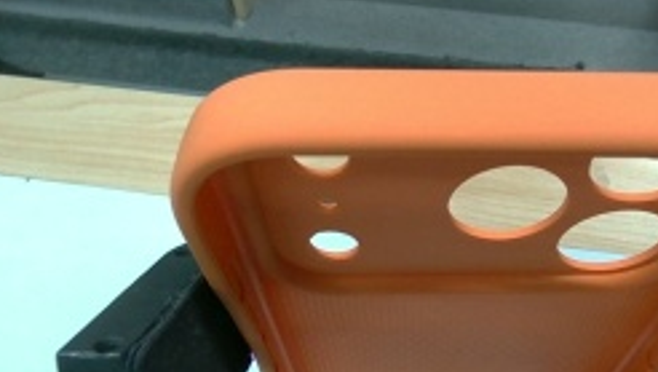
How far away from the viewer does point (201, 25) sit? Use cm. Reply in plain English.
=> Point (201, 25) lies at roughly 152.1 centimeters from the camera.
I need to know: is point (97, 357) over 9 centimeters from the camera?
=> no
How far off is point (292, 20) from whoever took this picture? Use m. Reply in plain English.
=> Point (292, 20) has a depth from the camera of 1.509 meters.
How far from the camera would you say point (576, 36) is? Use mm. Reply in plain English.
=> Point (576, 36) lies at roughly 1384 millimeters from the camera.
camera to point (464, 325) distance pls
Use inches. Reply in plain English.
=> Seen from the camera, point (464, 325) lies at a depth of 3.5 inches.
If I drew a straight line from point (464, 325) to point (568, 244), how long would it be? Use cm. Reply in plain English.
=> The actual distance between point (464, 325) and point (568, 244) is close to 20.5 centimeters.
